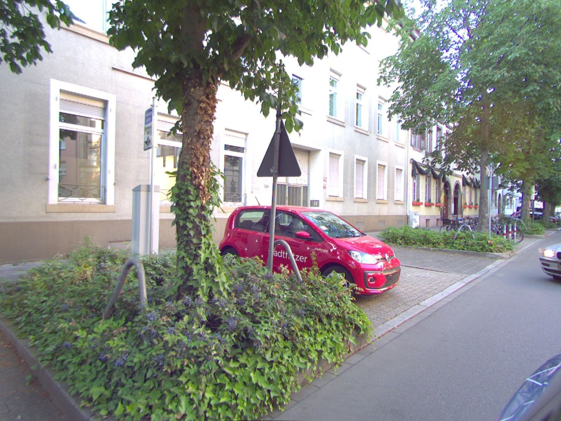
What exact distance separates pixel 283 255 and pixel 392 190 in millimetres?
16232

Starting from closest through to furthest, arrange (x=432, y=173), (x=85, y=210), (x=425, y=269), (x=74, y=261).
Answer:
(x=74, y=261), (x=85, y=210), (x=425, y=269), (x=432, y=173)

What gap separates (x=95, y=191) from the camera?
323 inches

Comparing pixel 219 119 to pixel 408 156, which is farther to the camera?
pixel 408 156

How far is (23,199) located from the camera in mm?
6915

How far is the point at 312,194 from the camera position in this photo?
15.6 meters

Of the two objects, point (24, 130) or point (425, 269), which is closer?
point (24, 130)

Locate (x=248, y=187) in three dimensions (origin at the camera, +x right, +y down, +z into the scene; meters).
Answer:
(-1.11, -0.77, 11.92)

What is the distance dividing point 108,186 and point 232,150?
14.4ft

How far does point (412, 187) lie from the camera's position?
23.3 meters

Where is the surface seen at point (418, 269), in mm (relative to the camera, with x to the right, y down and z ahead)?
(3315, 1377, 8653)

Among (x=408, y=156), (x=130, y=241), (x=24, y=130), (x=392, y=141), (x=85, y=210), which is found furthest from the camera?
(x=408, y=156)

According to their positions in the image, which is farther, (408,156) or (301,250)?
(408,156)

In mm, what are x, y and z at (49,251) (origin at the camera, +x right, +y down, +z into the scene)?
(-4989, 853, 7248)

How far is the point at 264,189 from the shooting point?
41.0 ft

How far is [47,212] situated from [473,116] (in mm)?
15337

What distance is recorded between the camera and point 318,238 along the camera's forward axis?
586cm

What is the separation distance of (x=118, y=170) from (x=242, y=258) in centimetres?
409

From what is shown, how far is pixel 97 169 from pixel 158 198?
27374 millimetres

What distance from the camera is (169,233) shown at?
31.2 ft

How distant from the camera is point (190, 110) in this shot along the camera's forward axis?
3190 mm

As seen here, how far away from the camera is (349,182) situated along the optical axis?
17.1 m

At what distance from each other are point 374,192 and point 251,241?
13.7 metres
